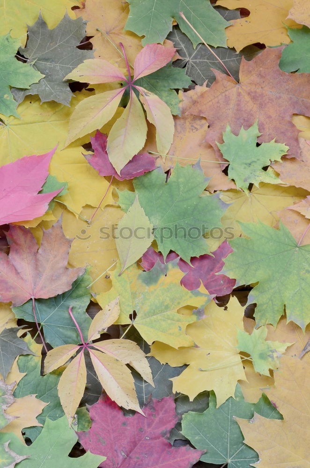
Do you know how wide the leaf stem at <188, 158> is?
Answer: Width-wise, the leaf stem at <188, 158> comes in at 0.002 meters.
What's the minimum gripper opening that fits around the yellow maple leaf at <208, 353>?
Answer: In reality, the yellow maple leaf at <208, 353> is 0.114 meters wide.
what length is the leaf stem at <188, 158>
Answer: The length of the leaf stem at <188, 158> is about 0.090 meters.
